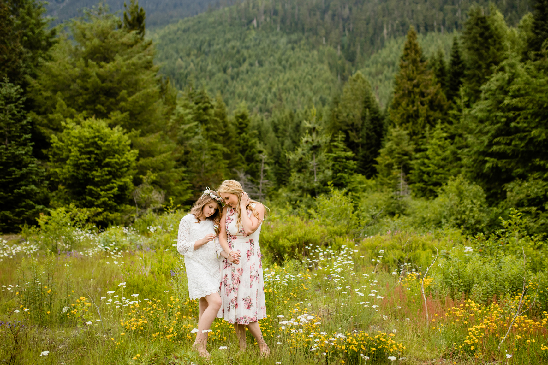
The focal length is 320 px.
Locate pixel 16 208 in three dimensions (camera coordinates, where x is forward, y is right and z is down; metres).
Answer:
(14.29, -11.35, 1.12)

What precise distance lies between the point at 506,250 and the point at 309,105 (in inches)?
2745

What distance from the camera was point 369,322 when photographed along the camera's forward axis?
4.35 metres

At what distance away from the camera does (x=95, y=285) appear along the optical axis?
5.86 metres

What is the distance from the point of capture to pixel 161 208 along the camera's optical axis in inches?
672

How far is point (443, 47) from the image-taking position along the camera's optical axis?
235 ft

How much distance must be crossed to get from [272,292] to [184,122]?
79.8ft

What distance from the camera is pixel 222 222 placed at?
143 inches

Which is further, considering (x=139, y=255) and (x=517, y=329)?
(x=139, y=255)

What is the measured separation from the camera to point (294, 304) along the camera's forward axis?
16.0 ft

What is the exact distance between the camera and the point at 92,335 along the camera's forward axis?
13.3 feet

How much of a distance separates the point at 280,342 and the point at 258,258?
3.16 ft

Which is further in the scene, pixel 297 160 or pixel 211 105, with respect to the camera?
pixel 211 105

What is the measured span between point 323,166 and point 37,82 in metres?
16.1

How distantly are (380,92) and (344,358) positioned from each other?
242ft

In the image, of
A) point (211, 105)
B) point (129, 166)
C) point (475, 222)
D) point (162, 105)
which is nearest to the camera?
point (475, 222)

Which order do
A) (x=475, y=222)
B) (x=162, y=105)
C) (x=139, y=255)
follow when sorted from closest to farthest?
(x=139, y=255), (x=475, y=222), (x=162, y=105)

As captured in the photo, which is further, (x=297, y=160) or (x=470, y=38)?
(x=470, y=38)

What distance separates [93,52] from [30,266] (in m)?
16.6

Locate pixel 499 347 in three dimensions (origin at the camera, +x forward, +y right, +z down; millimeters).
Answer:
(3533, 2439, 1787)

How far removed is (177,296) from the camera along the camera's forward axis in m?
4.82

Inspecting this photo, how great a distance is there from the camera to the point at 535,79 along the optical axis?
11.7 metres

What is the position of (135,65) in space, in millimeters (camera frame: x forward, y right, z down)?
(18310, -7940, -6731)
